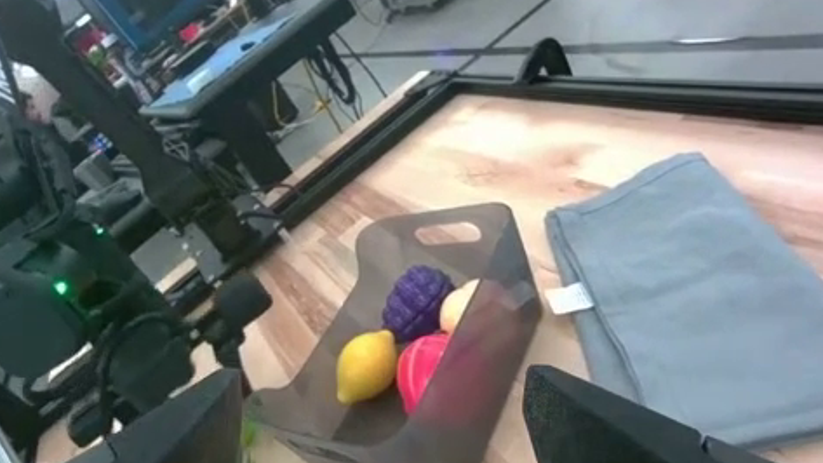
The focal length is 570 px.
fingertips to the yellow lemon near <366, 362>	30 cm
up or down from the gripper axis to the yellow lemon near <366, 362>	down
